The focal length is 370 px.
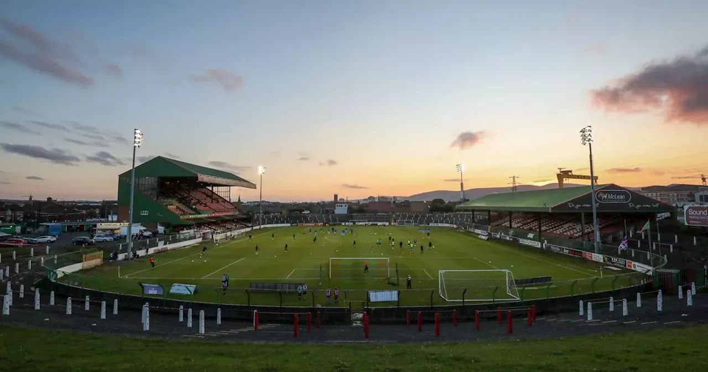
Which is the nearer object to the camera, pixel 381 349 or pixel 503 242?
pixel 381 349

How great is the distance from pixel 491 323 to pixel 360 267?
18.0 meters

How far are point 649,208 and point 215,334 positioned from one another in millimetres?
58697

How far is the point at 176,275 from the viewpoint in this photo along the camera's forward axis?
1275 inches

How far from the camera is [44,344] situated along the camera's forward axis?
12.9 metres

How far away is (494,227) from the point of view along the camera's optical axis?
68.0 metres

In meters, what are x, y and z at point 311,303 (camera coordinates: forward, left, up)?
(22.83, 2.61, -7.24)

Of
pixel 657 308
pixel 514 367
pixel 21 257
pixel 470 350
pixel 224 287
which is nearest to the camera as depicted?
pixel 514 367

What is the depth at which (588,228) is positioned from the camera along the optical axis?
56.7m

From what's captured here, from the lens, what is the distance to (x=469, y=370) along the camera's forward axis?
1049cm

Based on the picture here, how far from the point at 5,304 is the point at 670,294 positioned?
132 ft

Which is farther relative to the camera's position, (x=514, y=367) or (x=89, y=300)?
(x=89, y=300)

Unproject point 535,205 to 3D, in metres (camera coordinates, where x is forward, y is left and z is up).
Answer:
(57.94, -28.42, -2.98)

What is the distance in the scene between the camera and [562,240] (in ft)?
154

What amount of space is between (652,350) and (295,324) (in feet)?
44.5

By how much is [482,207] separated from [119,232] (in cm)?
7186

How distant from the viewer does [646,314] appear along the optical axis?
2052 cm

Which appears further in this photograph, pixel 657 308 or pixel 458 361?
pixel 657 308

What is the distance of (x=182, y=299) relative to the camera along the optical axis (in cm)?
2161

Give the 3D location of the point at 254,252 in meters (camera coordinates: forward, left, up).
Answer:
(49.47, 13.26, -8.83)

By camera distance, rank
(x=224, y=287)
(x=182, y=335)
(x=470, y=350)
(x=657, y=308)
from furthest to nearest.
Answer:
(x=224, y=287), (x=657, y=308), (x=182, y=335), (x=470, y=350)

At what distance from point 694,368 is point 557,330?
8447 mm

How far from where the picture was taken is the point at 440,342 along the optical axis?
1639 cm
